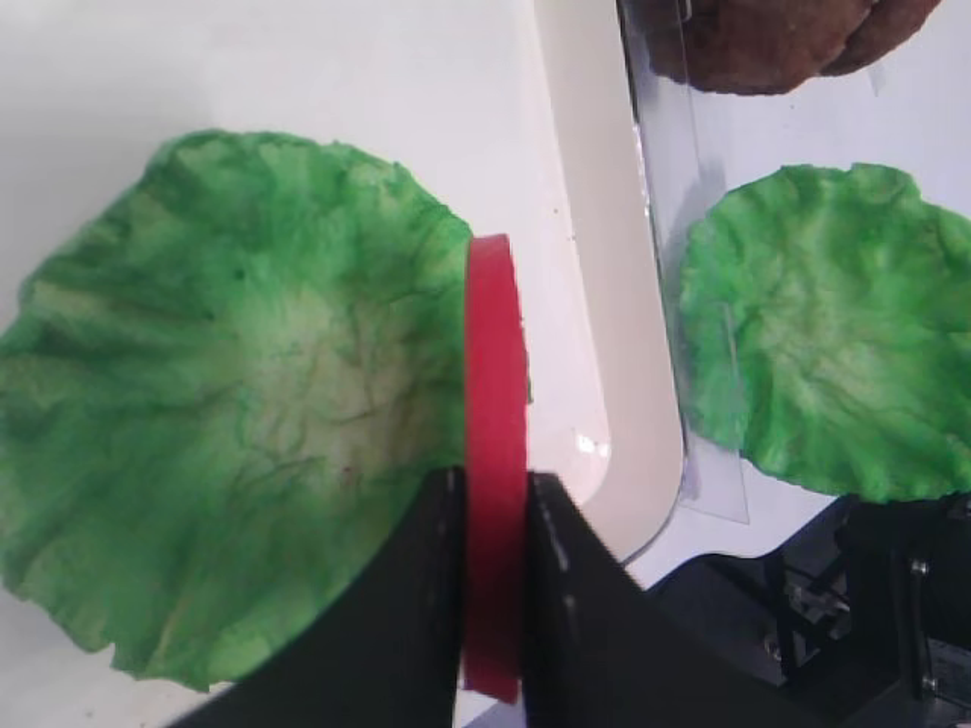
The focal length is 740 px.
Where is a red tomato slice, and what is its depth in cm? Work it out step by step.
Position in the image: (493, 349)
Opposite edges: (495, 698), (497, 235)
Span in the image = sqrt((497 - 495)^2 + (698 - 235)^2) = 463 px
Physical span ≈ 7.0 cm
Depth = focal length * physical span / span in the image = 740 * 7.0 / 463 = 11.2 cm
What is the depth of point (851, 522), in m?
0.391
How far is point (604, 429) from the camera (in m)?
0.252
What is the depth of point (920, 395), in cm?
23.6
